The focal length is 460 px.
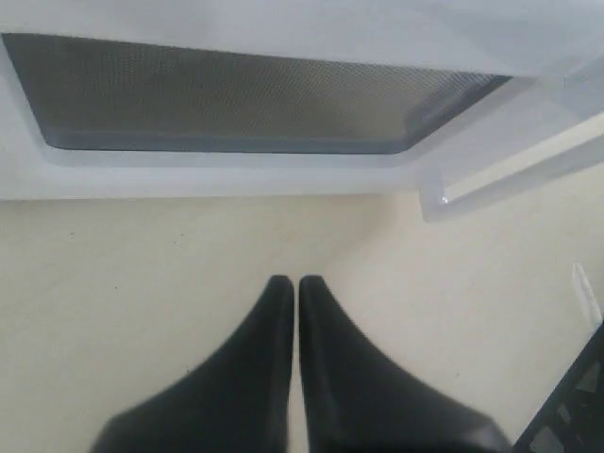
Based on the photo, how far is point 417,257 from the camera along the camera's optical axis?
408 millimetres

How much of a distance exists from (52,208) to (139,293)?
0.277 ft

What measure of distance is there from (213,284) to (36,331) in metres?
0.117

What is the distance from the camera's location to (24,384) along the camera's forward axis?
293 mm

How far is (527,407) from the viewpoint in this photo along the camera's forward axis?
40.1 centimetres

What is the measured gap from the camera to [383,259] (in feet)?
1.305

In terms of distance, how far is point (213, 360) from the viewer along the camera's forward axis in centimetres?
7.4

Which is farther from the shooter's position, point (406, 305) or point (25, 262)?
point (406, 305)

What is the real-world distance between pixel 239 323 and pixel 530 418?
0.265 m

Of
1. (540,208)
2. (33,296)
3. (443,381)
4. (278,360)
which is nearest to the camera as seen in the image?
(278,360)

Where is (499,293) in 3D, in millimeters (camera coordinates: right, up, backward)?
(181, -79, -425)

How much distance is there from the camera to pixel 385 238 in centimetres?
40.4

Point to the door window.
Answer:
(237, 103)

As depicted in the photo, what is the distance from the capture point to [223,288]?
13.72 inches

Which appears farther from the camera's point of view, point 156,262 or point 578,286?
point 578,286

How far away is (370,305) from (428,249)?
7.8 centimetres

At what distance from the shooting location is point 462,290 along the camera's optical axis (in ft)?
1.355

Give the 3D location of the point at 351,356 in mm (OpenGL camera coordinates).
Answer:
(8, -24, -75)
